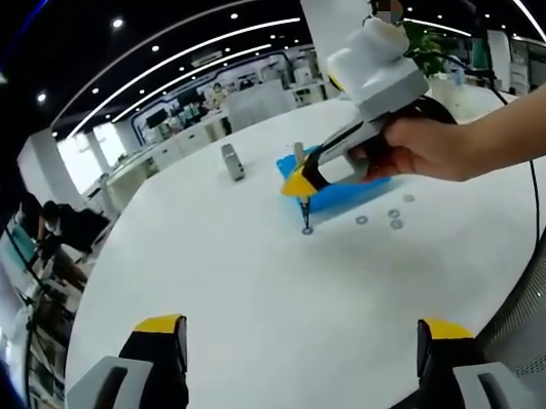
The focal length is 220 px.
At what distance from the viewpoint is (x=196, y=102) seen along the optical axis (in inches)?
194.17

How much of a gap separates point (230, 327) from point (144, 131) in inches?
246.91

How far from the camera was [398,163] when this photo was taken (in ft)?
0.622

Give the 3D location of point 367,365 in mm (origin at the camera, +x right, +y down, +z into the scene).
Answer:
(71, 129, 125)

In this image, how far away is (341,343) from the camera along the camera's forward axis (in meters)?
0.150

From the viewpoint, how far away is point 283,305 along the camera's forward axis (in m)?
0.206

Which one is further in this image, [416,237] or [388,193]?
[388,193]

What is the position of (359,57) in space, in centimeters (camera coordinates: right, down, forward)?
(5.8, -11.0, 12.3)

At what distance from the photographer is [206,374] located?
162mm

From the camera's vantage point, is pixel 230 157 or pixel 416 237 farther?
pixel 230 157

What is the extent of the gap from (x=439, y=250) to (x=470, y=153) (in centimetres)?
11.5

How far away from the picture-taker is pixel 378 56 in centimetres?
11.4

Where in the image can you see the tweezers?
(305, 217)

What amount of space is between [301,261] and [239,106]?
1643 millimetres

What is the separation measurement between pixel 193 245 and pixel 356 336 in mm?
297

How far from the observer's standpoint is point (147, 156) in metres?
2.487

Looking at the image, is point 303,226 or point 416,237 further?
point 303,226

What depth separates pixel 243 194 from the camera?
0.444 m
